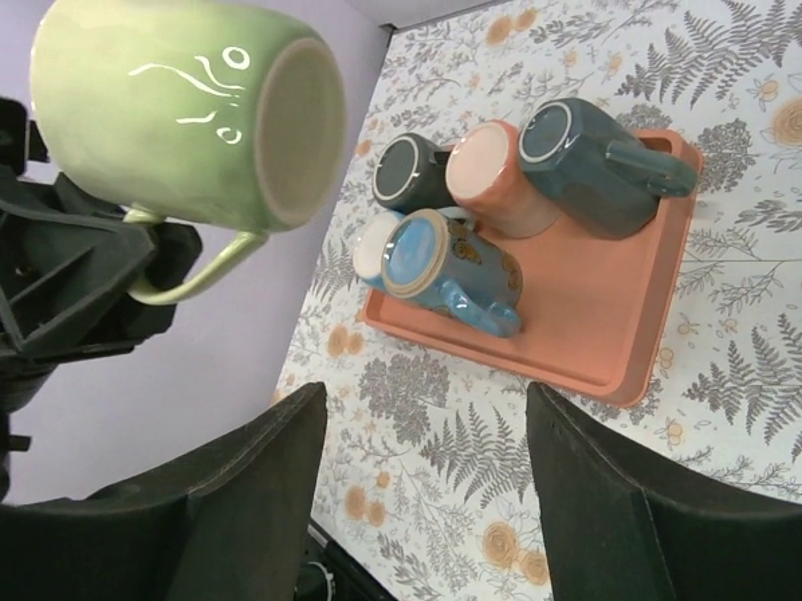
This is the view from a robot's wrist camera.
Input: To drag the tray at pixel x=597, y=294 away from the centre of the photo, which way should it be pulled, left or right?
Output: right
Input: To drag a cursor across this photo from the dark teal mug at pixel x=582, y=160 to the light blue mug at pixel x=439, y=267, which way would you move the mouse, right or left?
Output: left
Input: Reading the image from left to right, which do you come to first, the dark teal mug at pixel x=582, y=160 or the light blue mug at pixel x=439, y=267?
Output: the light blue mug
